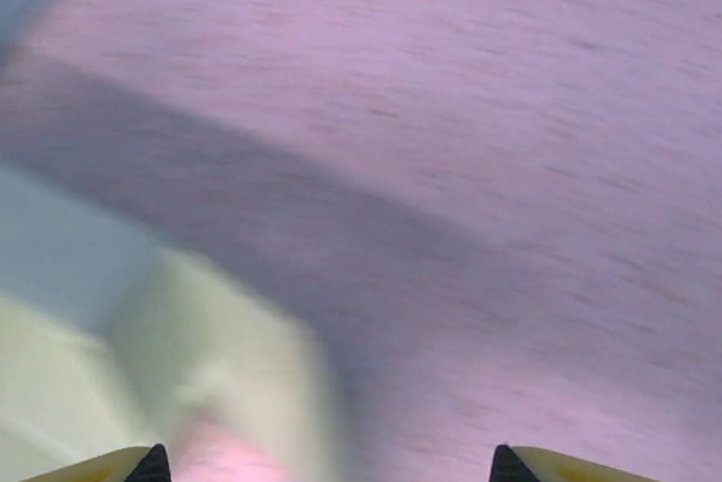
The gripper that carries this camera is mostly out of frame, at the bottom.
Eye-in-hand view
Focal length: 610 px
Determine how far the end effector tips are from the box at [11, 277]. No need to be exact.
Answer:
around 10 centimeters
